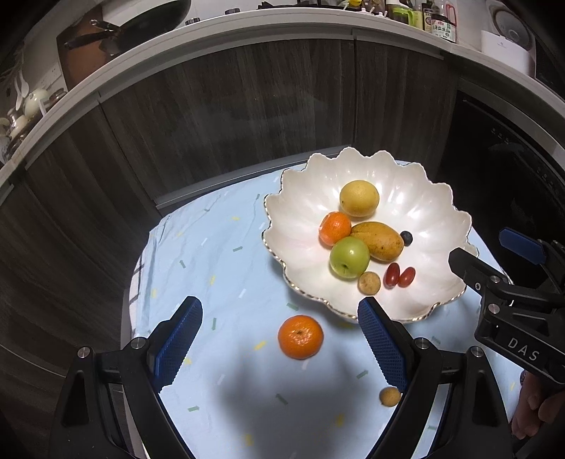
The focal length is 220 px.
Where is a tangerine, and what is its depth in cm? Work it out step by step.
Pixel: (334, 228)
Edge pixels: (318, 238), (348, 217)
Size in the image = √((348 − 318)² + (238 − 217)²) = 37 px
Real size ≈ 4.7 cm
Distance = focal length × real size ÷ size in the image = 220 × 4.7 ÷ 37 = 27.9 cm
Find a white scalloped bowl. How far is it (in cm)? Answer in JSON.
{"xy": [434, 212], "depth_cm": 27.3}
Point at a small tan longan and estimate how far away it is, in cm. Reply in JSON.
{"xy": [369, 282], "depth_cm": 22.9}
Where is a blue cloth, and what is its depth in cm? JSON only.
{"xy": [212, 268], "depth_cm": 29.9}
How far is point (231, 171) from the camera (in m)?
0.54
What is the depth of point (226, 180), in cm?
53.8
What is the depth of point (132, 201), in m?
0.50
